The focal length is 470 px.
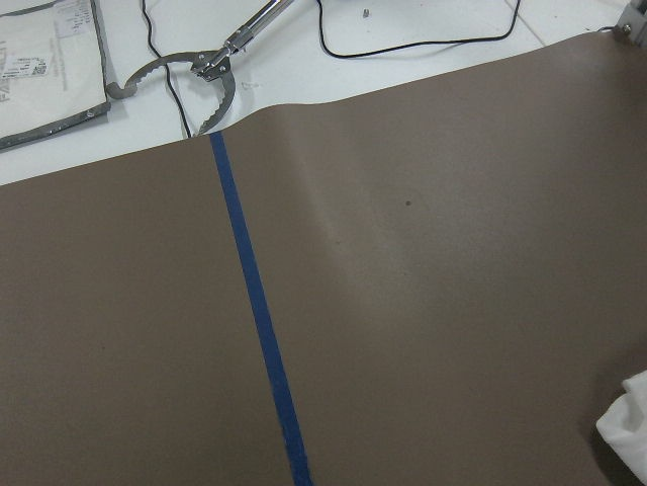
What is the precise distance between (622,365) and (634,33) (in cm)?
29.6

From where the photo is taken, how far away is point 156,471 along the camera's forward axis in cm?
25.6

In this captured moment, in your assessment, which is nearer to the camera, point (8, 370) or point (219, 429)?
point (219, 429)

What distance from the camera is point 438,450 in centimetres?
25.4

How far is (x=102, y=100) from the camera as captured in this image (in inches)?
21.73

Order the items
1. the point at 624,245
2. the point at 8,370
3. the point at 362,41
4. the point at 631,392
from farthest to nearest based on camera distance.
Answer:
the point at 362,41 > the point at 624,245 > the point at 8,370 > the point at 631,392

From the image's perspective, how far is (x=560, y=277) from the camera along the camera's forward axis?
0.991 feet

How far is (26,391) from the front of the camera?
28.2 centimetres

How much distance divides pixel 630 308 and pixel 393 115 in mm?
216

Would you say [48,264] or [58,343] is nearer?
[58,343]

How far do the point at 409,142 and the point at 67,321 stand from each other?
274 millimetres

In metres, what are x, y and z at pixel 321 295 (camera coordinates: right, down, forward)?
(-0.001, 0.032, 0.304)

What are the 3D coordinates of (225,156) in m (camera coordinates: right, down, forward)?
(-0.076, -0.070, 0.367)

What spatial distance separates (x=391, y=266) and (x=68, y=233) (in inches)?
9.13

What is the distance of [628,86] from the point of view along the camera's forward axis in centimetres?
38.6

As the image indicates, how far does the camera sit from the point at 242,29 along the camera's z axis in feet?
1.849

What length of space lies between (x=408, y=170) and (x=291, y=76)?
0.919 ft

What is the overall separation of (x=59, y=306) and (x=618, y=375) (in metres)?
0.348

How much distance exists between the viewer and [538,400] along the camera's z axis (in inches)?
10.42

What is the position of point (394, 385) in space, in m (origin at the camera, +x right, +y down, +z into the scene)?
(0.041, 0.081, 0.273)

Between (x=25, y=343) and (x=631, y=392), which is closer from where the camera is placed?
(x=631, y=392)

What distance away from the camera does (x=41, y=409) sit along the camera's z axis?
0.906 feet

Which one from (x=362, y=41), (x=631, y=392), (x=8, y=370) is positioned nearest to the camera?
(x=631, y=392)
